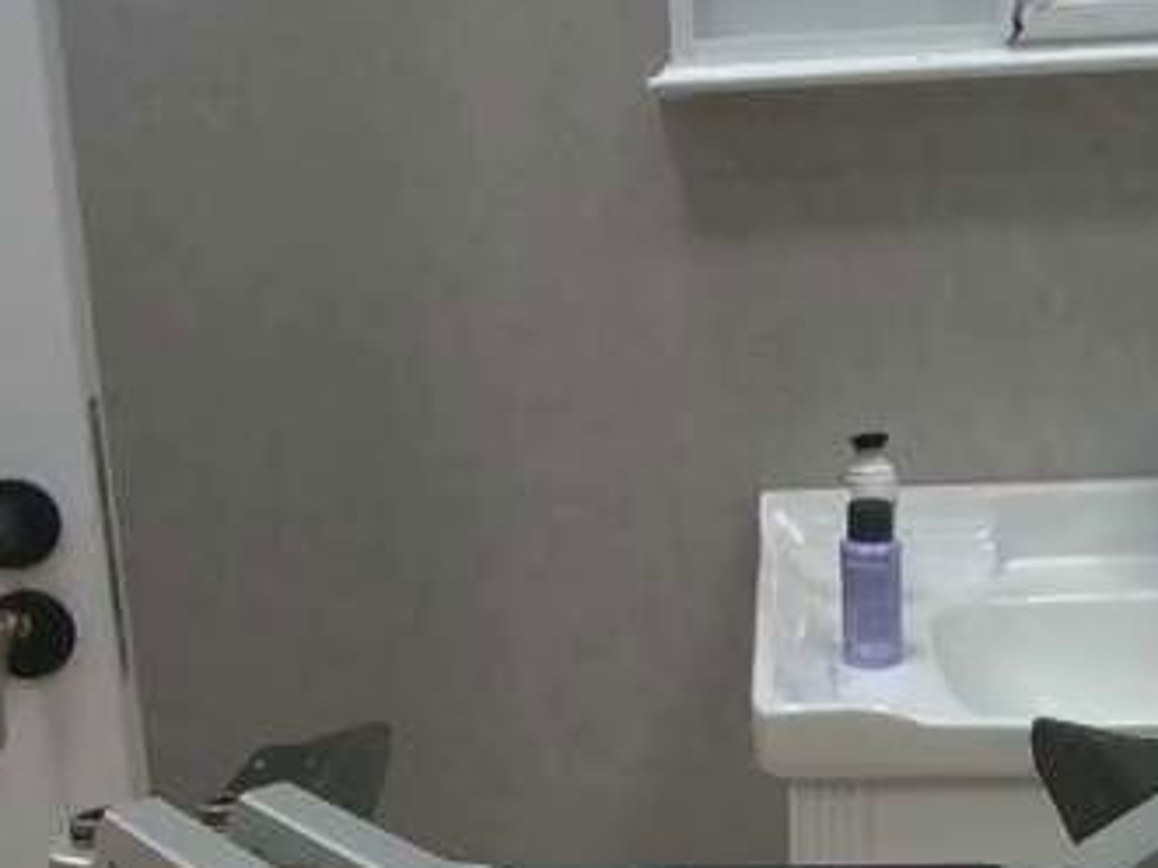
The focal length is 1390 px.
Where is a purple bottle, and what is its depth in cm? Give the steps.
Pixel: (865, 554)
Opposite edges: (871, 498), (871, 666)
Span in pixels = 666 - 498 = 168 px
Actual span ≈ 12.8 cm
Depth = focal length · actual span / span in pixels = 1390 · 12.8 / 168 = 105.9 cm
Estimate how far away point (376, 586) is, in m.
1.37
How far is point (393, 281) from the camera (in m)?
1.31
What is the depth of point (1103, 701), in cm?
116.7
